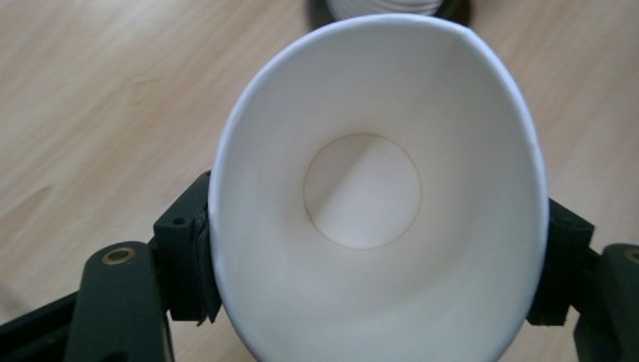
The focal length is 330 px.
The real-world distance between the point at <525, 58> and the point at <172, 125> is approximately 9 inches.
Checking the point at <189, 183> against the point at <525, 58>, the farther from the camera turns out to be the point at <525, 58>.
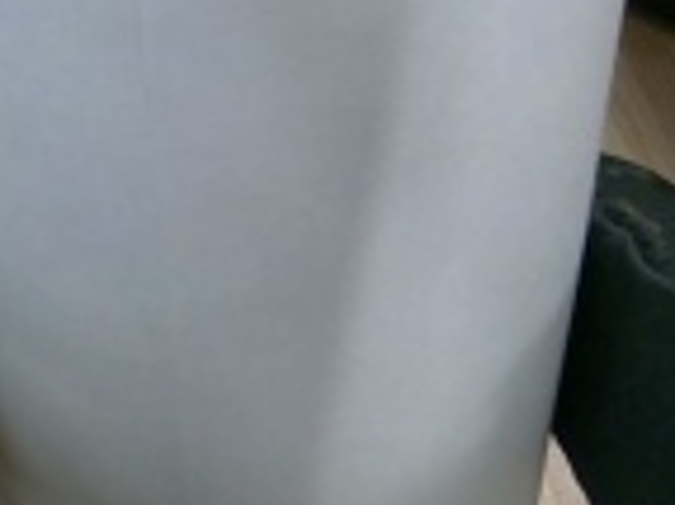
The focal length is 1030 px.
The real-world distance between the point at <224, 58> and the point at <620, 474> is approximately 2 inches.
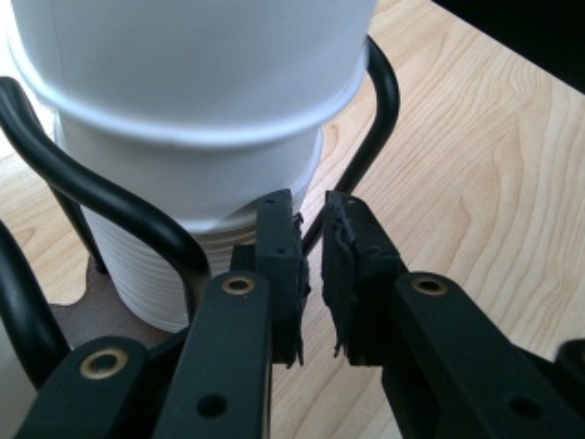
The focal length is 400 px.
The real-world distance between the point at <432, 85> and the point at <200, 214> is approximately 12 inches.
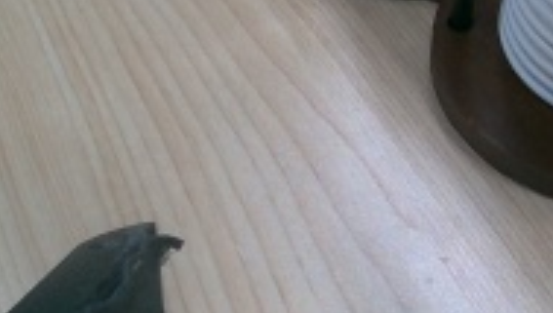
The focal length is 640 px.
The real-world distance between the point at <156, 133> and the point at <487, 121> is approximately 4 inches.
